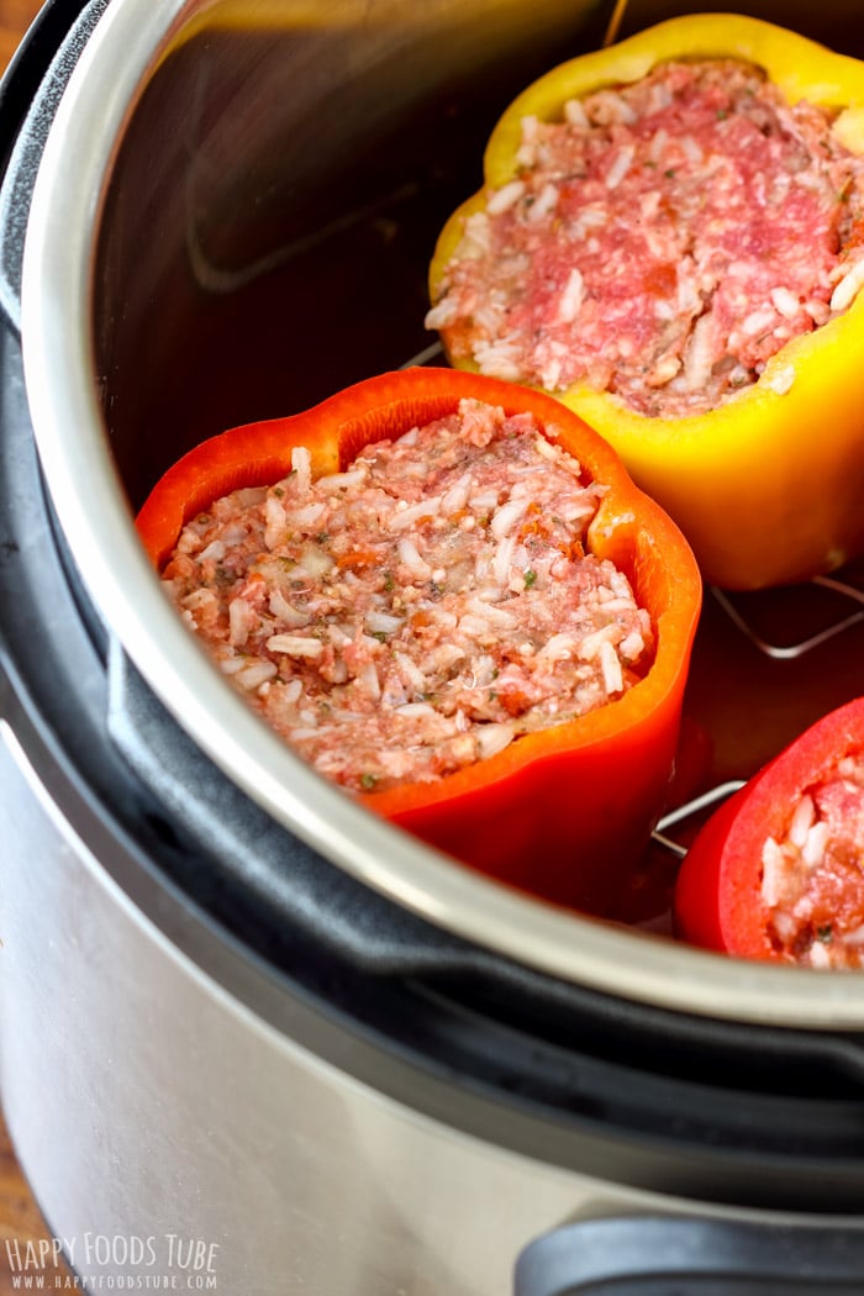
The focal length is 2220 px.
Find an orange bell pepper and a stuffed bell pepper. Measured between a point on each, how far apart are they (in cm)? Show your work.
Orange bell pepper: pixel (546, 774), depth ~ 31.8 cm
Stuffed bell pepper: pixel (448, 615), depth ~ 33.0 cm
Gap in the image plane ~ 2.7 cm
Depth gap = 33.0 - 31.8 = 1.2 cm
Straight-line distance = sqrt(gap in the image plane**2 + depth gap**2) = sqrt(2.7**2 + 1.2**2) = 3.0 cm
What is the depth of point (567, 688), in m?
0.32
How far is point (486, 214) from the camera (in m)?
0.38
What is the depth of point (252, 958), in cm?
25.9
